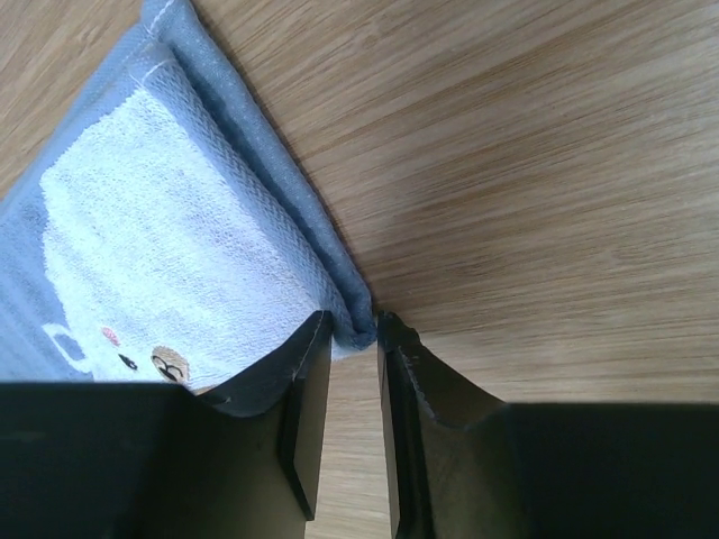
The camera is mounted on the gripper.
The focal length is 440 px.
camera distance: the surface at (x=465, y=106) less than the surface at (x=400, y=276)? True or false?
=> True
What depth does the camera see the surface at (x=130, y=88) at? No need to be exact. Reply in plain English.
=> That's 14 centimeters.
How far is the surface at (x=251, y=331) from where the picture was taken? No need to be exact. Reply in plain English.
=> Close to 18 centimeters.
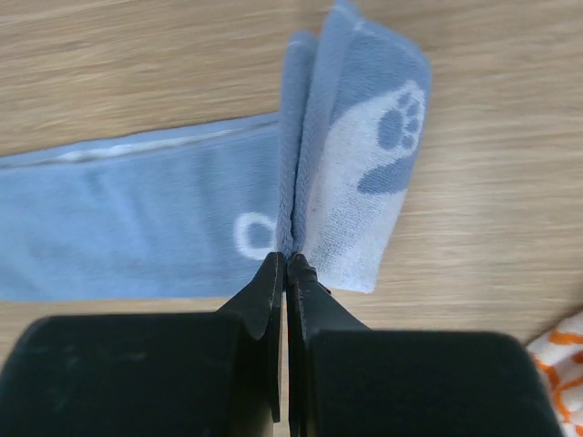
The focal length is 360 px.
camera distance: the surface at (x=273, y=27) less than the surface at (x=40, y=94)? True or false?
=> True
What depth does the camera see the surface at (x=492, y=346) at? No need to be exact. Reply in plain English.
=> That's 3 centimeters.
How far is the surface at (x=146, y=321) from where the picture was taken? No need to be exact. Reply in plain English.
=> Close to 3 centimeters.
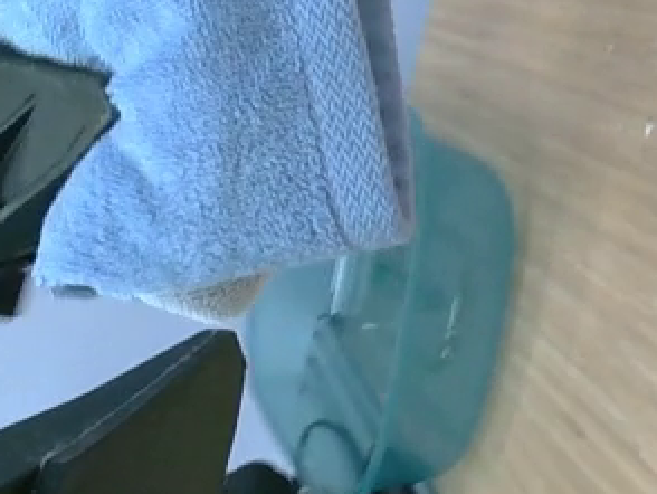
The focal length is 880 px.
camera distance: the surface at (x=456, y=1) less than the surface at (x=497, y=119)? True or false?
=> False
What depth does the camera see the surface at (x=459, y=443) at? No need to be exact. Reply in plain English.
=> That's 53 centimeters.
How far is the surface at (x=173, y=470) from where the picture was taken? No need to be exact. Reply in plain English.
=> Close to 12 centimeters.
